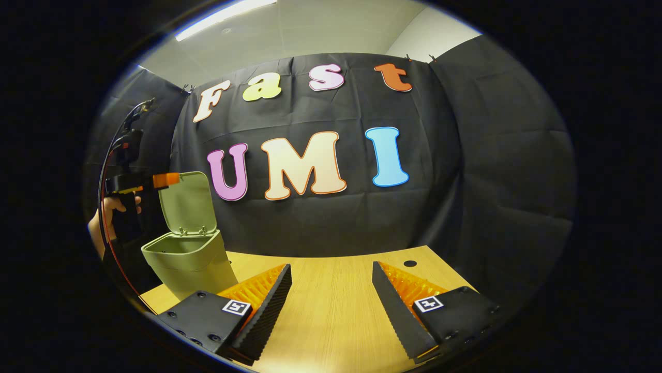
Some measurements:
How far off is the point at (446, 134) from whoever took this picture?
71.8 cm, roughly.
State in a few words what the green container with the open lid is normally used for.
holding trash
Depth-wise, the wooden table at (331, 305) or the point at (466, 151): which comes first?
It's the wooden table at (331, 305).
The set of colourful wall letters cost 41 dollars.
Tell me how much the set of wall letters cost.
The set of wall letters cost 41 dollars.
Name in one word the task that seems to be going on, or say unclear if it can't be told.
Unclear
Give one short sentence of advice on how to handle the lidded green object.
Grip it gently by its body rather than pulling on the raised lid, so the hinge isn't strained.
